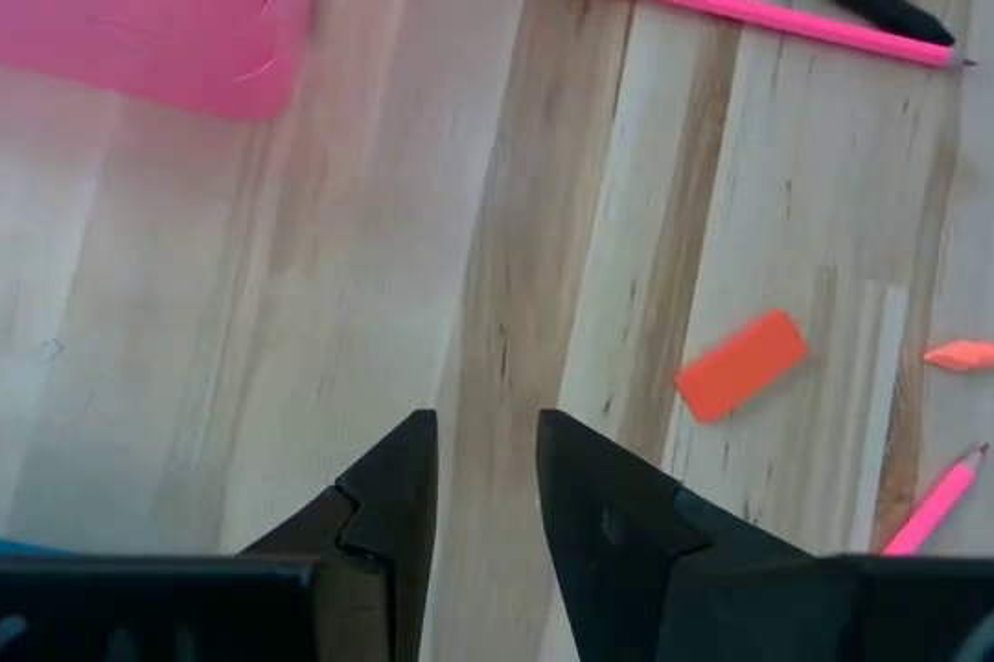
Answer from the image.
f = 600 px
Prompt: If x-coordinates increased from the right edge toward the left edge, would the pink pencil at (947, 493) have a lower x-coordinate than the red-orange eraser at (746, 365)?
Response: yes

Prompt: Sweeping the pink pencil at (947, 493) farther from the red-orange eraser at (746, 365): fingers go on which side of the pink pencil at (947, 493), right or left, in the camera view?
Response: left

